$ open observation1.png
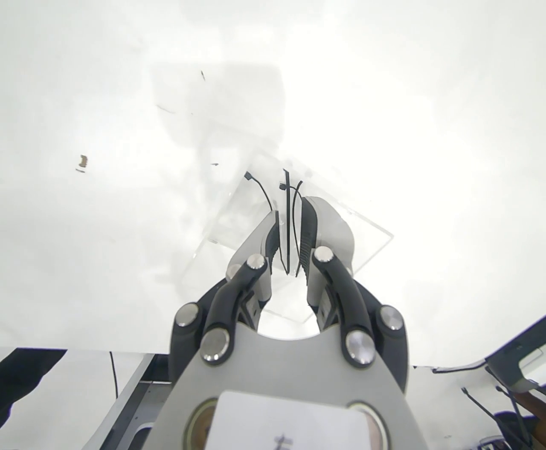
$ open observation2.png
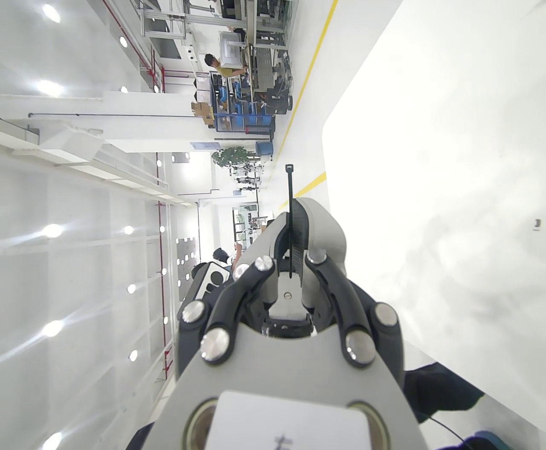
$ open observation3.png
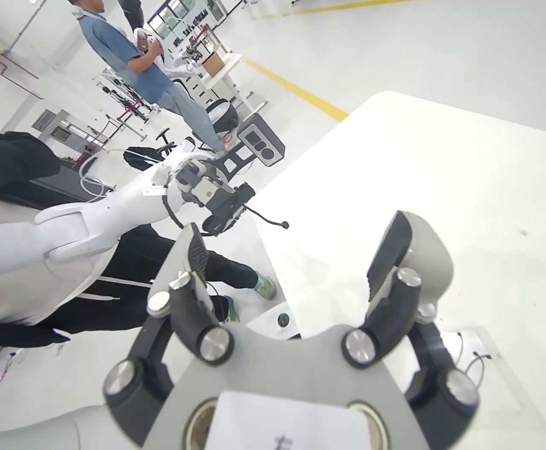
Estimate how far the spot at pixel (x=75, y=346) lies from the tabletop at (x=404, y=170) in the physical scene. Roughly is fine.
Close to 3436mm.
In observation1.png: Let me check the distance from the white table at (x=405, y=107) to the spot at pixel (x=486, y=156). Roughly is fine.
Estimated: 78mm.
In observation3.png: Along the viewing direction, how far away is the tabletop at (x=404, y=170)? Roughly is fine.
I'd estimate 443mm.
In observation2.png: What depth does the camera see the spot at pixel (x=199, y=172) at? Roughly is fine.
I'd say 6765mm.
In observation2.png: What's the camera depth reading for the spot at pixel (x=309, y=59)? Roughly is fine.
Roughly 2479mm.
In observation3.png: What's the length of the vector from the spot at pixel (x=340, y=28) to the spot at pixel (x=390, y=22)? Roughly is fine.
Roughly 777mm.
